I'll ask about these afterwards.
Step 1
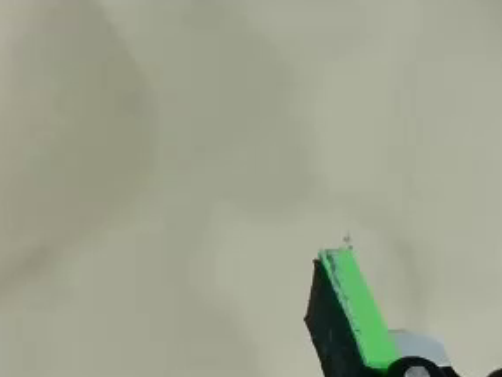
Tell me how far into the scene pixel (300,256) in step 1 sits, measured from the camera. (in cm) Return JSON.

{"value_cm": 24.6}

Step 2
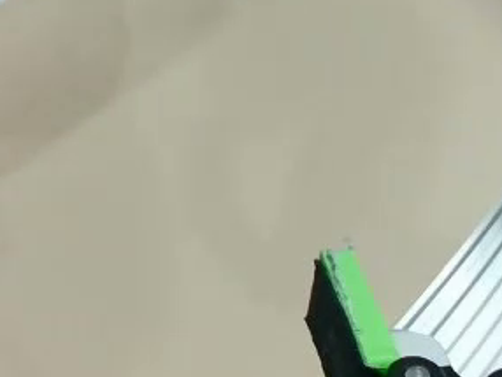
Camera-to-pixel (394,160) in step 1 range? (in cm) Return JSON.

{"value_cm": 24.8}

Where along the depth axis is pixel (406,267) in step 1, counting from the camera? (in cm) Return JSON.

{"value_cm": 24.9}

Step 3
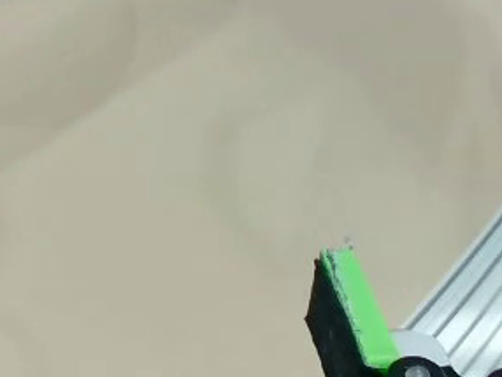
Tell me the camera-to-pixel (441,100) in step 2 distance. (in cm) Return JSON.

{"value_cm": 56.5}

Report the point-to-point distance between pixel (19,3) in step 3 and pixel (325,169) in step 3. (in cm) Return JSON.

{"value_cm": 25.8}

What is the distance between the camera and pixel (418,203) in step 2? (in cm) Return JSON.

{"value_cm": 52.2}

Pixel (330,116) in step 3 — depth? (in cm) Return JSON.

{"value_cm": 49.9}

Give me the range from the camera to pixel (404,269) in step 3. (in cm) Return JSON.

{"value_cm": 49.2}

